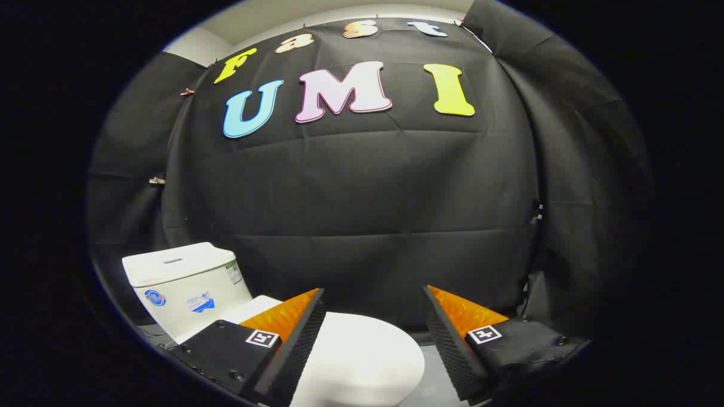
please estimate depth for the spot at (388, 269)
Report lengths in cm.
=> I'd say 61.4cm.
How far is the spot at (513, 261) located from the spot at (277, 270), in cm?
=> About 91.5cm apart.
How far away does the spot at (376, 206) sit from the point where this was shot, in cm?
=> 62.0cm from the camera.
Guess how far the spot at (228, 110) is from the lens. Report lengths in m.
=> 0.695m or so.
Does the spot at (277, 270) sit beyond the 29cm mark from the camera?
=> Yes
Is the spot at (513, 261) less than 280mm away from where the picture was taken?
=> No
